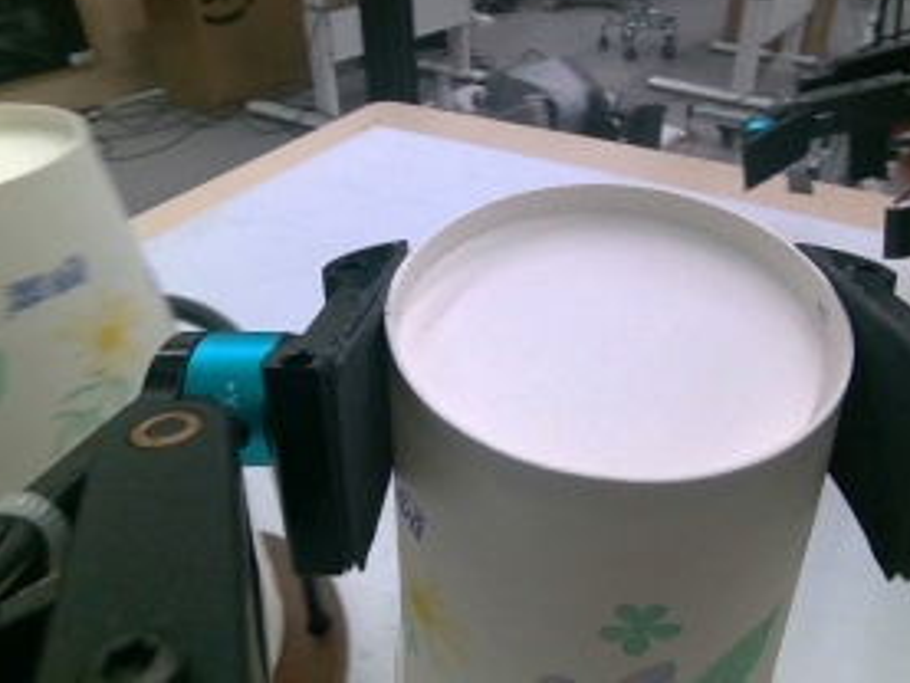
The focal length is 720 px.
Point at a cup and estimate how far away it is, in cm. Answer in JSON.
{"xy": [619, 330], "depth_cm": 9.0}
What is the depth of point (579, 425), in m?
0.078
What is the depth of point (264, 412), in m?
0.078
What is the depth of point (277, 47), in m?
2.550
